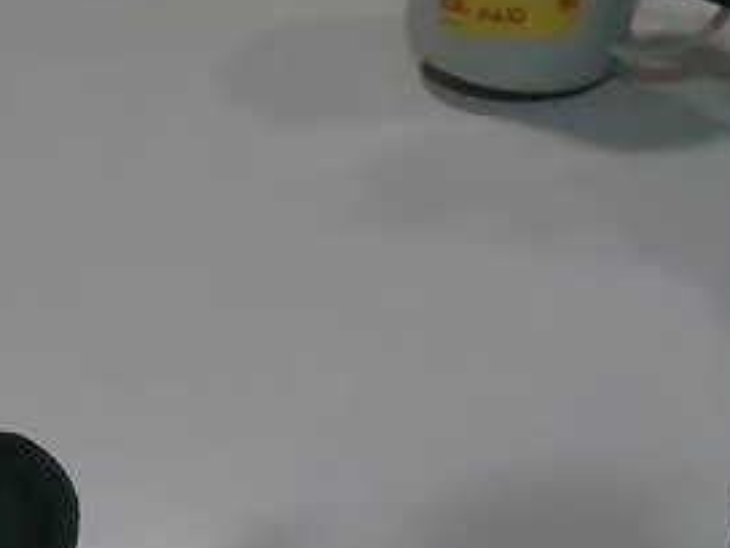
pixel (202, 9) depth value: 41cm
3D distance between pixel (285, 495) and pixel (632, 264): 12cm
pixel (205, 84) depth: 37cm
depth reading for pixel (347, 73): 37cm
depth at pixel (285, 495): 23cm
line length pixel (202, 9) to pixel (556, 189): 17cm
